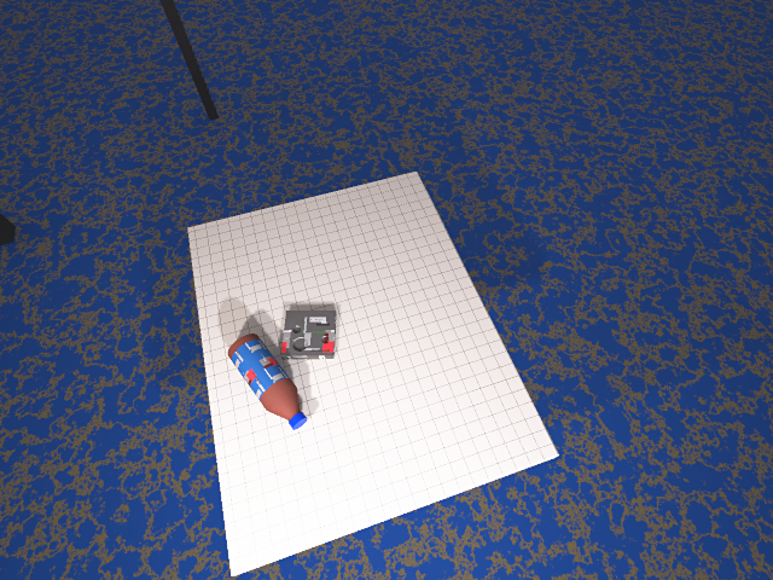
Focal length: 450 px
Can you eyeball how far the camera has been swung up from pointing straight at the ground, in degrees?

31°.

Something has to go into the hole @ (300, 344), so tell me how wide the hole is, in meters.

0.030 m.

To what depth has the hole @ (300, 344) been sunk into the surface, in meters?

0.006 m.

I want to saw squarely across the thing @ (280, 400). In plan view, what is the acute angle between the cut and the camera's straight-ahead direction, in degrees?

50°.

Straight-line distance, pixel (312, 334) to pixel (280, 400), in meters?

0.153 m.

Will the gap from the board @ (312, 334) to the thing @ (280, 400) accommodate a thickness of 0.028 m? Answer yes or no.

No.

